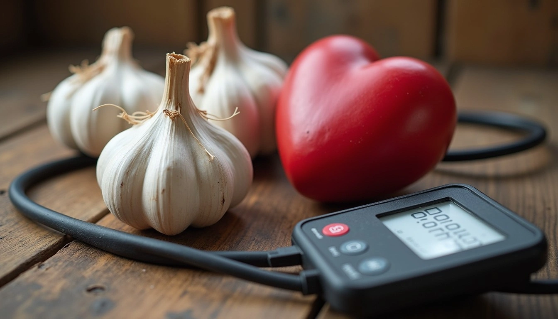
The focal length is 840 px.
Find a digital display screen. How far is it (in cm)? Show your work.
Position in the image: (441, 229)
Endpoints: (381, 222), (504, 236)
Size in the image = √((504 − 381)² + (236 − 222)²) = 124 px
Actual size ≈ 4.1 cm
Distance from the camera = focal length × actual size ÷ size in the image = 840 × 4.1 ÷ 124 = 27.8 cm
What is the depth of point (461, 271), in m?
0.257
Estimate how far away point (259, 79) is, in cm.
38.2
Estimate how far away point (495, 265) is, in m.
0.258
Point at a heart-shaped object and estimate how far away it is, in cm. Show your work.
Position in the image: (361, 121)
Endpoints: (277, 129), (455, 112)
Size in the image = √((455 − 277)² + (129 − 112)²) = 179 px
Actual size ≈ 7.0 cm
Distance from the camera = focal length × actual size ÷ size in the image = 840 × 7.0 ÷ 179 = 32.8 cm
